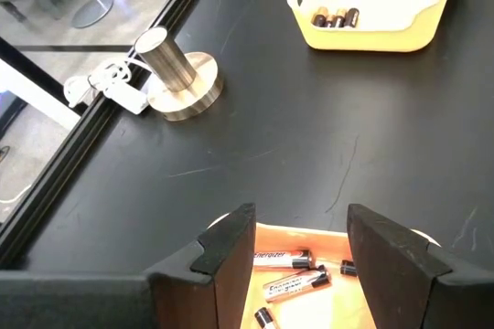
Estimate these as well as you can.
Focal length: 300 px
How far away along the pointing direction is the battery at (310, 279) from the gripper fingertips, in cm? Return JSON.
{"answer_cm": 9.1}
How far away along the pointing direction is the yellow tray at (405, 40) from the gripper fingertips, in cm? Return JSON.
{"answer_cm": 27.6}
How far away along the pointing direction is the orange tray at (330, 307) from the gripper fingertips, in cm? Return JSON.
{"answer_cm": 8.0}
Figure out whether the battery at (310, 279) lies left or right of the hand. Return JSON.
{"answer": "right"}
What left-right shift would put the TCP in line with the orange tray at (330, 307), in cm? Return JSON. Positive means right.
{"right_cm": 3.2}
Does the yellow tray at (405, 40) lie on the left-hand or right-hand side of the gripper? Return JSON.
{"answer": "right"}
